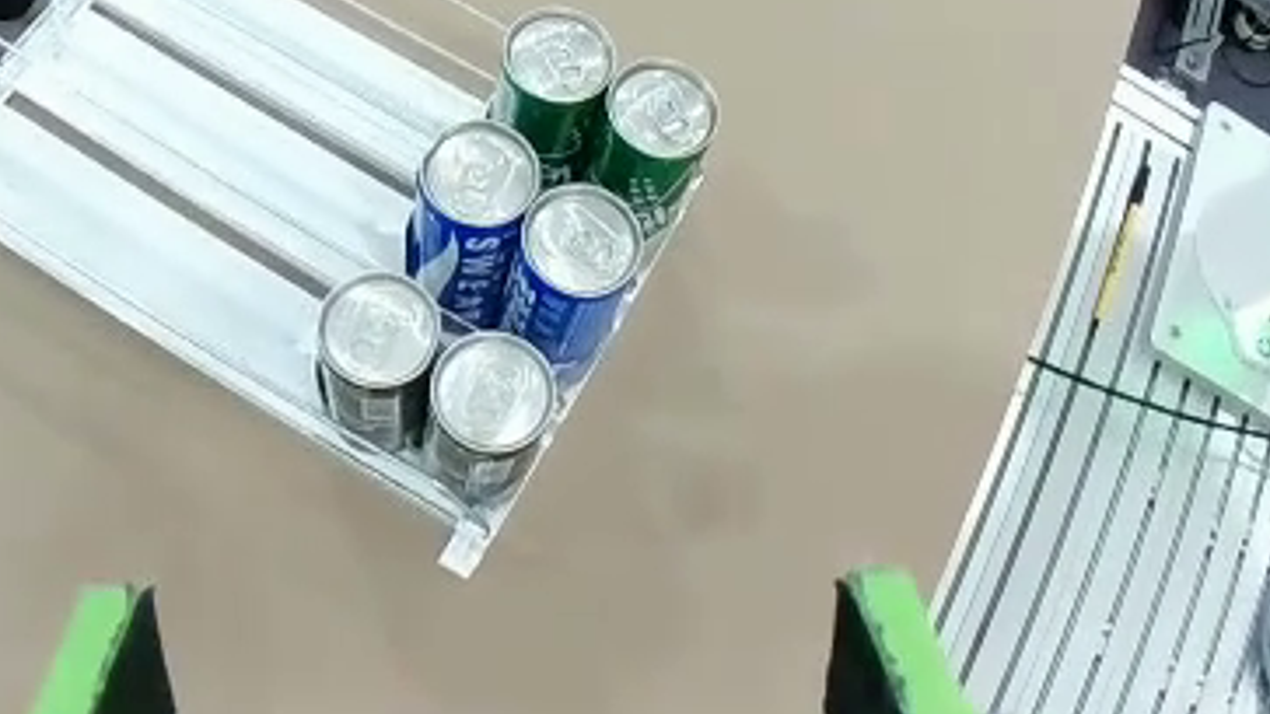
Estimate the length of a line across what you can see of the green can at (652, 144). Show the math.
Real size: about 4.5 cm
Opposite edges: (605, 121), (696, 167)
Size in the image = sqrt((696 - 605)^2 + (167 - 121)^2) = 102 px
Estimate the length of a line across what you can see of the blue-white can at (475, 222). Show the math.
Real size: about 4.5 cm
Opposite edges: (417, 206), (518, 234)
Size in the image = sqrt((518 - 417)^2 + (234 - 206)^2) = 105 px
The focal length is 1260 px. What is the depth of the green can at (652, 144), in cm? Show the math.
Depth = focal length * real size / size in the image = 1260 * 4.5 / 102 = 55.6 cm
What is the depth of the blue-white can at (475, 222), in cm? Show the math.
Depth = focal length * real size / size in the image = 1260 * 4.5 / 105 = 54.0 cm
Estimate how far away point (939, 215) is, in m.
0.716
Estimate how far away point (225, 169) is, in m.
0.674
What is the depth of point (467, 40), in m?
0.728
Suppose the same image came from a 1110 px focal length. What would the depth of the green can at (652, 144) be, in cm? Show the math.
Depth = focal length * real size / size in the image = 1110 * 4.5 / 102 = 49.0 cm
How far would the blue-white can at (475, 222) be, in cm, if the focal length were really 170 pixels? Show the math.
Depth = focal length * real size / size in the image = 170 * 4.5 / 105 = 7.3 cm
